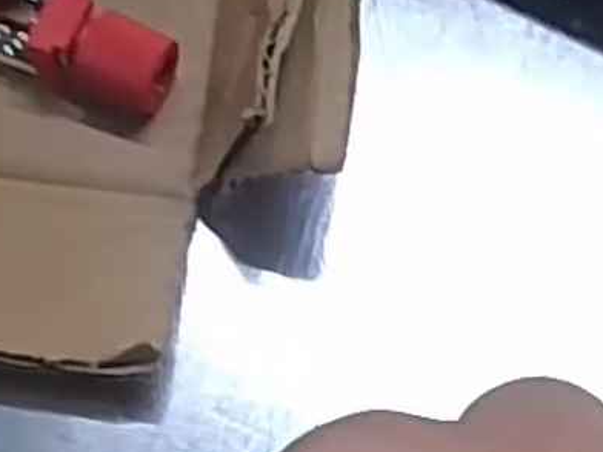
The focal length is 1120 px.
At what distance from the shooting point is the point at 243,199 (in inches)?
7.76

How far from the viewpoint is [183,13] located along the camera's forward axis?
0.207m

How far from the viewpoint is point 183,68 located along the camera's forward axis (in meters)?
0.201

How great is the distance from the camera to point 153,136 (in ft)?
0.648

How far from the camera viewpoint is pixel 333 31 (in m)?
0.181

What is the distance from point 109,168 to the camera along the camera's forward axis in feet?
0.645

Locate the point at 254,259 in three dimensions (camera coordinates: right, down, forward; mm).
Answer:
(-8, 6, 199)

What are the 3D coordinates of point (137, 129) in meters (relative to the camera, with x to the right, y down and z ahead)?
(-0.028, -0.017, 0.197)

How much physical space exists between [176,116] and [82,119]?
0.054 ft

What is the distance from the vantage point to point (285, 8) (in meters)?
0.174

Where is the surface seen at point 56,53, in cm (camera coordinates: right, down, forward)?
(-4.1, -2.9, 18.8)

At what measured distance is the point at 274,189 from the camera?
0.202 m

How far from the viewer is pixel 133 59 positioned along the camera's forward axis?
188 millimetres
